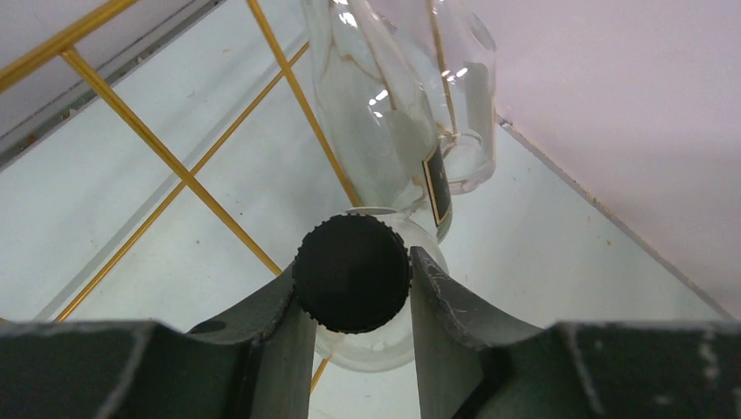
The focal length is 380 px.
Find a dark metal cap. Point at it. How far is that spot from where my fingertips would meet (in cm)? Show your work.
Where the fingertips would meet: at (366, 255), depth ≈ 14.9 cm
Dark metal cap: at (350, 264), depth ≈ 9.5 cm
Forward = object depth − fingertip depth = 9.5 − 14.9 = -5.4 cm
Right of the fingertips ≈ -0.3 cm
Down from the fingertips ≈ -0.4 cm
Straight-line distance = √(forward² + right² + down²) = √((-5.4)² + (-0.3)² + (-0.4)²) = 5.4 cm
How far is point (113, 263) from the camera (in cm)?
28.8
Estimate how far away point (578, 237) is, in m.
0.49
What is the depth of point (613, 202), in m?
0.52
